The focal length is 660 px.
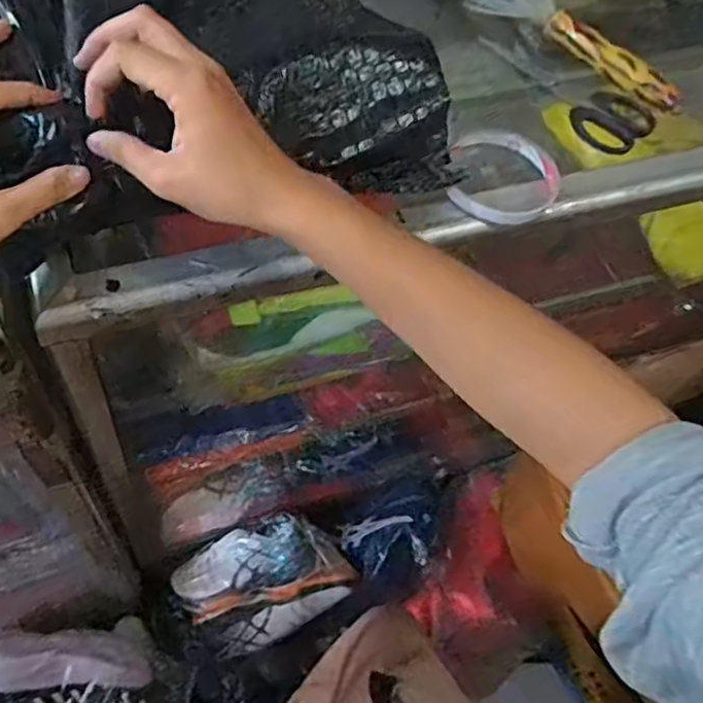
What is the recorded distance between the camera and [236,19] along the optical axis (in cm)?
40.5

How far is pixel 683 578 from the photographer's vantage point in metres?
0.298

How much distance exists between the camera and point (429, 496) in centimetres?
114.4

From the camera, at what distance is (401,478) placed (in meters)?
1.149

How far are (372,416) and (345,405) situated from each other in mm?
49

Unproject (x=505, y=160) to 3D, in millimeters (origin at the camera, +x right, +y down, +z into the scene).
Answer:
(107, -141, 502)

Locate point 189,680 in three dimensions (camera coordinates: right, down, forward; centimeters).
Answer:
(-26.4, 52.1, 105.5)

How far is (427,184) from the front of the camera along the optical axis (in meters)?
0.463

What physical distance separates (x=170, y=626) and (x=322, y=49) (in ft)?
3.290

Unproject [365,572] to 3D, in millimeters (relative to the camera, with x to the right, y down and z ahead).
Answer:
(12, 358, 1127)

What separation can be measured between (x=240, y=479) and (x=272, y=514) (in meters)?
0.075

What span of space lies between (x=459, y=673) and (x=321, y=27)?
1023 mm

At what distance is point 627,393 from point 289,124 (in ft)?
0.790

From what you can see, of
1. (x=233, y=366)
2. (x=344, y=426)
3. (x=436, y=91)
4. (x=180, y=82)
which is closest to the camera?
(x=180, y=82)

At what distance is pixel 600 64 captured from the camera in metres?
0.562

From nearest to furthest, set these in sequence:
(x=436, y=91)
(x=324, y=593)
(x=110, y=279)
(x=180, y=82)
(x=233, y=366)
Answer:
(x=180, y=82), (x=110, y=279), (x=436, y=91), (x=233, y=366), (x=324, y=593)

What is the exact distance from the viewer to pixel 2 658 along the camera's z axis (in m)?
0.917

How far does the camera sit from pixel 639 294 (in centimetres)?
90.7

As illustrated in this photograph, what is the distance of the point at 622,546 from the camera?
0.345 m

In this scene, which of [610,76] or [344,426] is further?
[344,426]

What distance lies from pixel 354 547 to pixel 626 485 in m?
0.841

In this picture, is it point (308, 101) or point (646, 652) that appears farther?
point (308, 101)

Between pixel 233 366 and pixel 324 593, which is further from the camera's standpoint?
pixel 324 593
